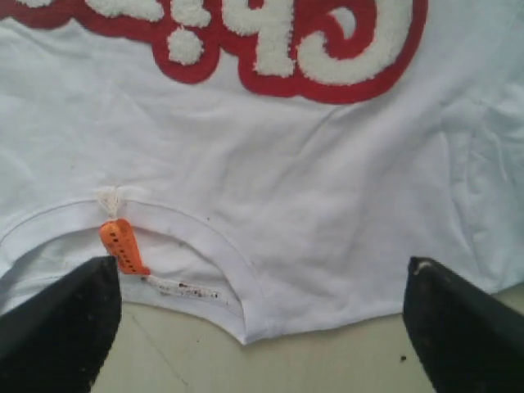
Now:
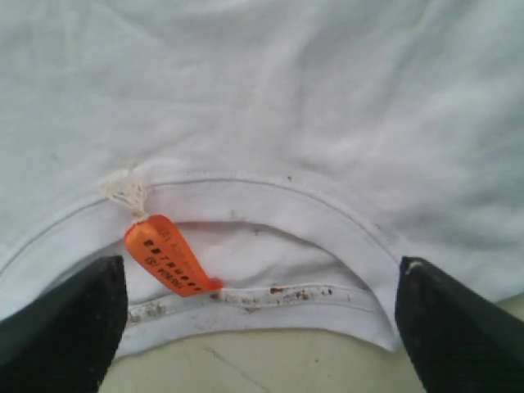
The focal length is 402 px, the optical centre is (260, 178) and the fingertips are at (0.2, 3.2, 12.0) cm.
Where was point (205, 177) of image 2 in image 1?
[158, 204]
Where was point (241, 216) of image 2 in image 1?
[173, 233]
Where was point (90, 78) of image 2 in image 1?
[109, 130]
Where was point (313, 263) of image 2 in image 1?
[209, 274]
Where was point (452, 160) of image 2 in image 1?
[301, 235]
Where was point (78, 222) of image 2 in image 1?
[74, 209]
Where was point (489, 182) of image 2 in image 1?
[320, 255]
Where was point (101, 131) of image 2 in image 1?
[105, 161]
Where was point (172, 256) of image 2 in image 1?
[124, 246]
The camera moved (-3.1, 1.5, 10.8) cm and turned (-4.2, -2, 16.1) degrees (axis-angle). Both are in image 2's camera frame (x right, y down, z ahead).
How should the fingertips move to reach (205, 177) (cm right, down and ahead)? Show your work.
Same point in image 1: (158, 204)
Lens distortion: small
Corrected for the turn = (158, 204) rotated by (4.2, 2, -16.1) degrees = (180, 200)
Shift in x = 180 - 205 = -25 px
Pixels from centre = 180 - 260 = -80 px
Depth = (focal length × move right - pixels from centre × move ahead) / shift = (402 × (-3.1) - (-80) × 10.8) / (-25) = (-1246.2 - (-864)) / (-25) = -382.2 / (-25) = 15.3 cm
Right of the camera = (x - centre x) × depth / focal length = (205 - 260) × 15.3 / 402 = -2.1 cm
Down from the camera = (y - centre y) × depth / focal length = (177 - 178) × 15.3 / 402 = 0.0 cm
From the fingertips = (right, down, depth) - fingertips = (-2.1, 0.0, 15.3) - (0.2, 3.2, 12.0) = (-2.3, -3.2, 3.3) cm
Would the fingertips close on that exact spot? no
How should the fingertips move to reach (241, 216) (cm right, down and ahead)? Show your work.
Same point in image 1: (173, 233)
Lens distortion: small
Corrected for the turn = (173, 233) rotated by (4.2, 2, -16.1) degrees = (202, 223)
Shift in x = 202 - 241 = -39 px
Pixels from centre = 202 - 260 = -58 px
Depth = (focal length × move right - pixels from centre × move ahead) / shift = (402 × (-3.1) - (-58) × 10.8) / (-39) = (-1246.2 - (-626.4)) / (-39) = -619.8 / (-39) = 15.9 cm
Right of the camera = (x - centre x) × depth / focal length = (241 - 260) × 15.9 / 402 = -0.8 cm
Down from the camera = (y - centre y) × depth / focal length = (216 - 178) × 15.9 / 402 = 1.5 cm
From the fingertips = (right, down, depth) - fingertips = (-0.8, 1.5, 15.9) - (0.2, 3.2, 12.0) = (-1.0, -1.7, 3.9) cm
Would the fingertips close on that exact spot? no
